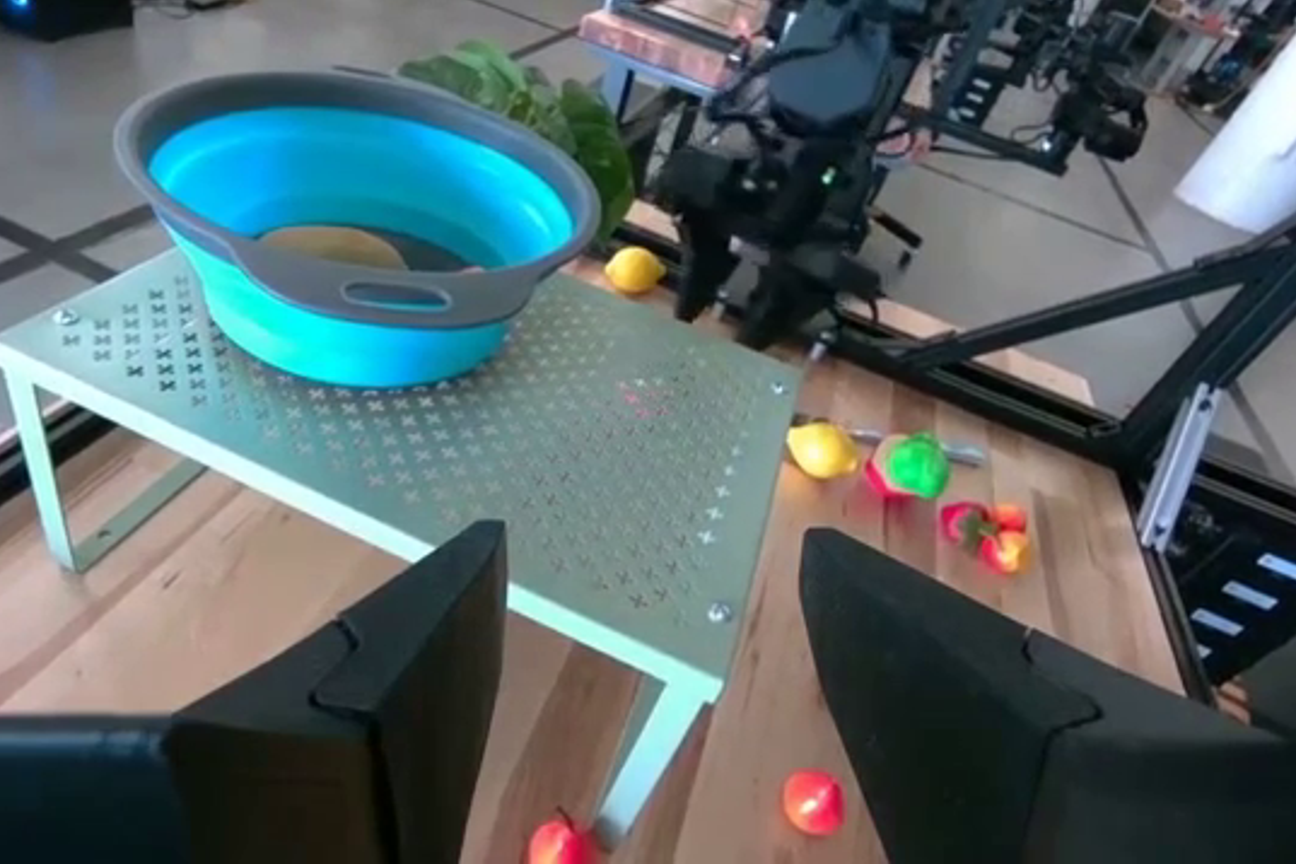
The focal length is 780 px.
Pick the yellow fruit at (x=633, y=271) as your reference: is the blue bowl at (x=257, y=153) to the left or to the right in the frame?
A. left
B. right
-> A.
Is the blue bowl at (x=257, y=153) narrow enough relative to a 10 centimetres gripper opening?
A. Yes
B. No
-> B.
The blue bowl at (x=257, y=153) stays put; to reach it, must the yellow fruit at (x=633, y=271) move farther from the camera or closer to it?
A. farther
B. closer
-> B.
